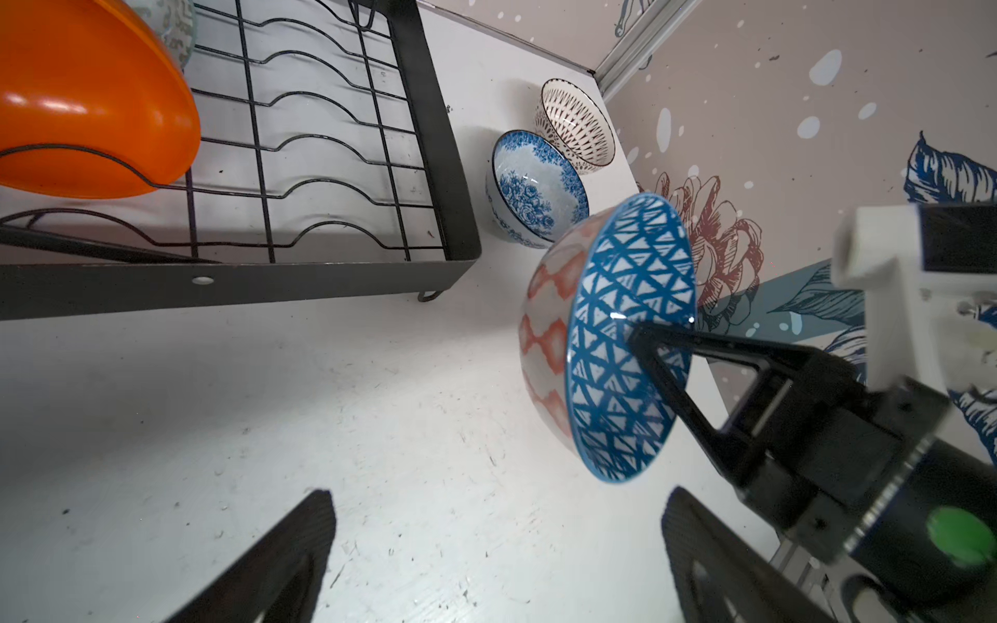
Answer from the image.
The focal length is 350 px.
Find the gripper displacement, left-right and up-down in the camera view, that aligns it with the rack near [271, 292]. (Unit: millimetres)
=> Left by 127 mm / up by 3 mm.
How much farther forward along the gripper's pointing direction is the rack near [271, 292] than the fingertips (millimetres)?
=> 123 mm.
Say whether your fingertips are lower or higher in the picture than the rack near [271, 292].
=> Lower.
